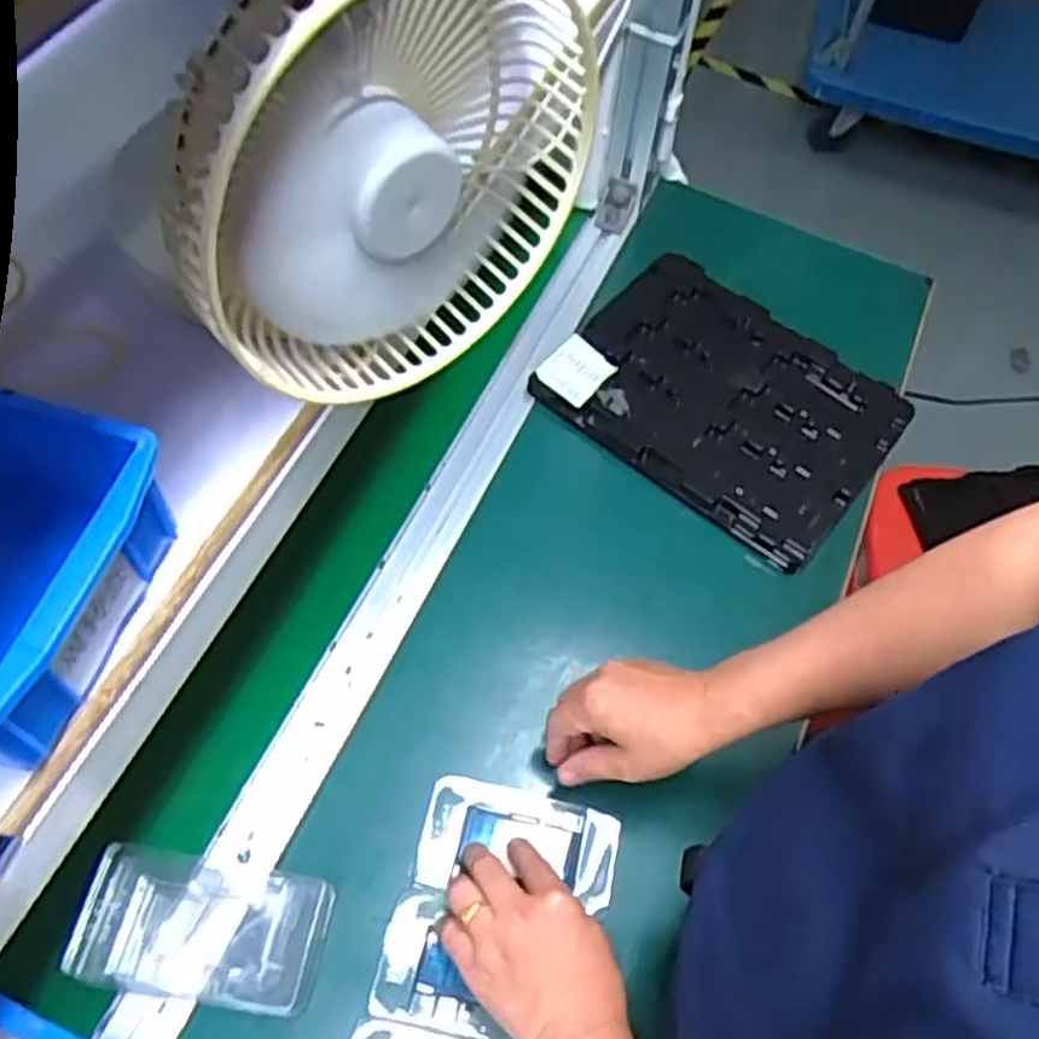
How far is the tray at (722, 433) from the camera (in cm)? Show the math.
Edges: (597, 312), (861, 494)
Actual size ≈ 28.2 cm
Size in the image = √((861 - 597)² + (494 - 312)²) = 321 px
Focal length ≈ 870 px
Depth = focal length · actual size / size in the image = 870 · 28.2 / 321 = 76.4 cm
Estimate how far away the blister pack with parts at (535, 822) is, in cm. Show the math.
Edges: (421, 830), (616, 860)
Actual size ≈ 12.9 cm
Size in the image = √((616 - 421)² + (860 - 830)²) = 197 px
Depth = focal length · actual size / size in the image = 870 · 12.9 / 197 = 57.0 cm
